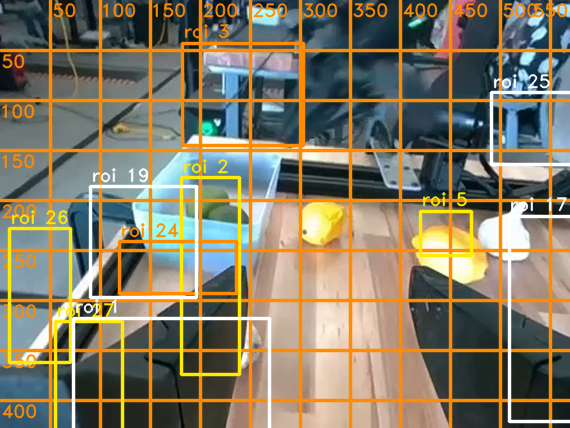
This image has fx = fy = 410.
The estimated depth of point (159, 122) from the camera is 319 cm.
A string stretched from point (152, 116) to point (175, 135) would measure 46 cm.
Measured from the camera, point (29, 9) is 464 cm away.
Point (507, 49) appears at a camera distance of 172 cm.
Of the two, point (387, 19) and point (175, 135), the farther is point (175, 135).
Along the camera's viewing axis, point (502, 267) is 45 cm out.
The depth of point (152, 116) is 332 cm.
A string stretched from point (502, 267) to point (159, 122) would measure 310 cm.
